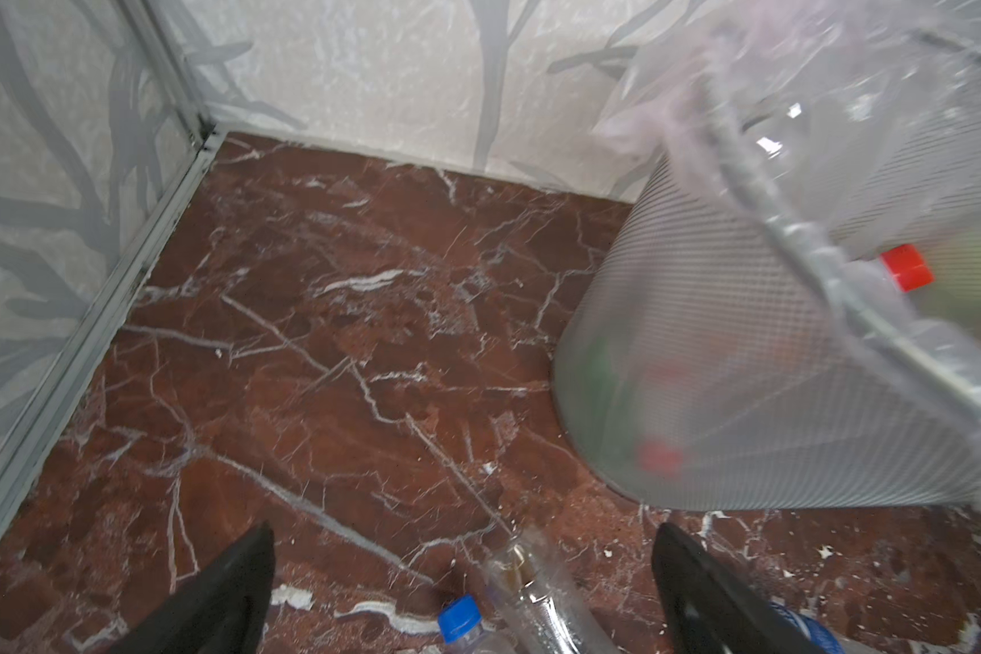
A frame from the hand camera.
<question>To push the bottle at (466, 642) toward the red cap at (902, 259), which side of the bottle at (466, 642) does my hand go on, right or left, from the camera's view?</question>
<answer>left</answer>
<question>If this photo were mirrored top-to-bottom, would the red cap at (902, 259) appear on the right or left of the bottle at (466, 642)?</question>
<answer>right</answer>
